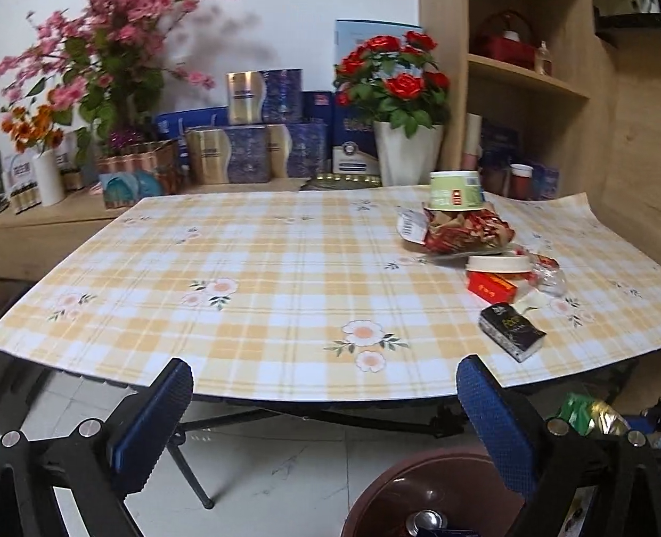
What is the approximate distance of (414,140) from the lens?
2.314 ft

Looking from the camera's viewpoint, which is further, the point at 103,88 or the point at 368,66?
the point at 103,88

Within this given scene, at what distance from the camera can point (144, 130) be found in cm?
88.4

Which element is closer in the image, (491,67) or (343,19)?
(491,67)

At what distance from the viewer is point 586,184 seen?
0.722 metres

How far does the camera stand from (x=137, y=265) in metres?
0.406

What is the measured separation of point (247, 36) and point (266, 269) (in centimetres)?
90.7

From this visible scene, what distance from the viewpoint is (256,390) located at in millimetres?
240

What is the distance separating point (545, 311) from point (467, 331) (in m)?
0.128

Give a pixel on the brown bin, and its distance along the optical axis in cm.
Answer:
[378,497], 30.3 cm

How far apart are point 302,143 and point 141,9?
63.5 cm

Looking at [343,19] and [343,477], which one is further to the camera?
[343,19]

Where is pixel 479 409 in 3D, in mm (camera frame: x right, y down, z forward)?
(47, 45, 89)

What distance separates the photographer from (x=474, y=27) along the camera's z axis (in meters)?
0.788

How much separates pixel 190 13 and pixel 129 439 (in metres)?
1.252

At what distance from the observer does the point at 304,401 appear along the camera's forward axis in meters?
0.235

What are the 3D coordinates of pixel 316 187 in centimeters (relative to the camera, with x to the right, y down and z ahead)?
(-3.8, -21.6, 85.1)

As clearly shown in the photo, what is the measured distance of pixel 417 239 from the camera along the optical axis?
17.45 inches
